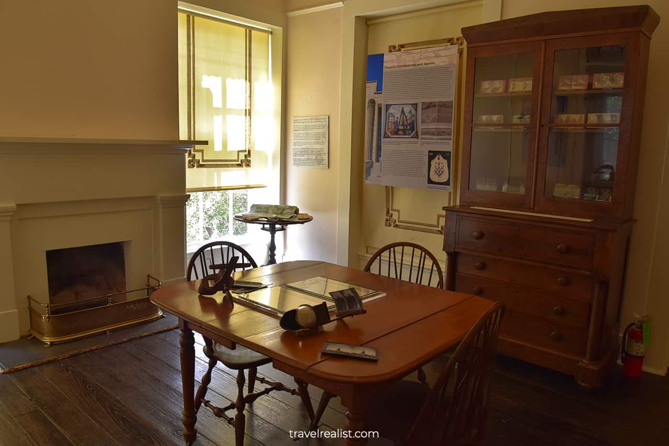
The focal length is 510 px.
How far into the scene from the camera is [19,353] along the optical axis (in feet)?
10.6

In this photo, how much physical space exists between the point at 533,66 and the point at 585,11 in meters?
0.39

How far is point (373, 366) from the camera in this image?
1.54m

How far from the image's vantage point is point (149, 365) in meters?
3.11

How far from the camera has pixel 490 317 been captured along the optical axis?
1.67 m

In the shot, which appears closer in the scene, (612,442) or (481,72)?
(612,442)

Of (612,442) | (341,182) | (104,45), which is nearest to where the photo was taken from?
(612,442)

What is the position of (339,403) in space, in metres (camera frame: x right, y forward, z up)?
(0.03, 2.70, -0.96)

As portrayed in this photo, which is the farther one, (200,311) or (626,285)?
(626,285)

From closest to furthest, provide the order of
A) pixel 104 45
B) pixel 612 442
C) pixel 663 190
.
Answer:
pixel 612 442 → pixel 663 190 → pixel 104 45

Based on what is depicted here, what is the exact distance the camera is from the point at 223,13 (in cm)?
450

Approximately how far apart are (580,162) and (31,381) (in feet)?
11.1

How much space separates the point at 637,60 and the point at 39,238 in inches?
152

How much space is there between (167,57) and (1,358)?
2.44m

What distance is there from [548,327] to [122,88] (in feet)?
11.1

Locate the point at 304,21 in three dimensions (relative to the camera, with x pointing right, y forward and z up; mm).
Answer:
(-287, 4852, 1926)

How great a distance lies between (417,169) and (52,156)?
2.67 meters

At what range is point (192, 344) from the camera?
7.25ft

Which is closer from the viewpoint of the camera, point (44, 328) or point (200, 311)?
point (200, 311)

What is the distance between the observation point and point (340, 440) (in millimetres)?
2420

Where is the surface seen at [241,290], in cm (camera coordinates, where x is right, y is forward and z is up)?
(-41, 223, -30)

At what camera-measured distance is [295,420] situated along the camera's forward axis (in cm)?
255

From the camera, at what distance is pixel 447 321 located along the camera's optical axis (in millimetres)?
1952
